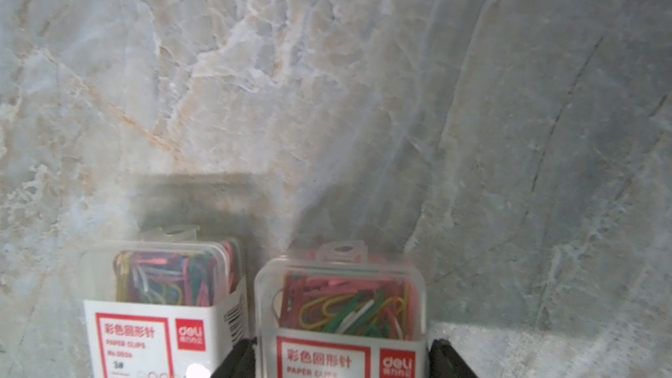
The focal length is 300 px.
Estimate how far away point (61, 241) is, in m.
0.130
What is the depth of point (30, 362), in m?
0.141
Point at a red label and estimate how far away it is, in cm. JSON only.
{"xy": [397, 365], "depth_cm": 8.5}
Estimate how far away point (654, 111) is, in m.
0.089
